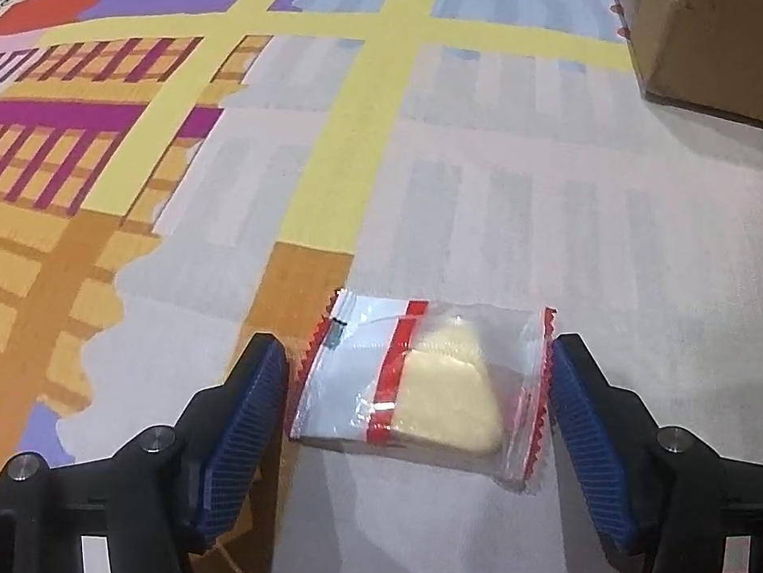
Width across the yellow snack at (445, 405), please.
To grasp the yellow snack at (445, 405), the gripper must open about 2.2 cm.
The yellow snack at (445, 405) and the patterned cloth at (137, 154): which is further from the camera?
Measured from the camera, the farther of the yellow snack at (445, 405) and the patterned cloth at (137, 154) is the patterned cloth.
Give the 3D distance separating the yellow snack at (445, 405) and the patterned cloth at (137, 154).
distance from the yellow snack at (445, 405) to the patterned cloth at (137, 154) is roughly 15.0 cm
